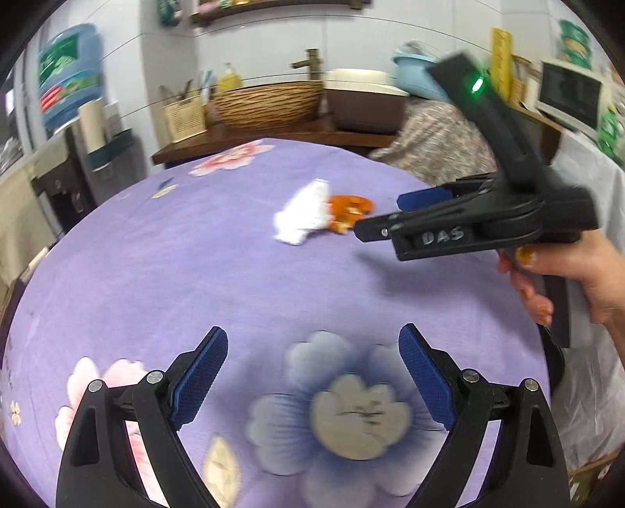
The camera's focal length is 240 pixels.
the point at 491,254 depth estimate (centimeters): 22.9
depth of the point at 132,283 (centimeters): 20.7
more remote of the point at 249,390 and the point at 188,412: point at 249,390
larger camera distance the point at 220,358 or the point at 217,404: point at 217,404
the point at 181,207 z distance from camera (centimeters): 28.2
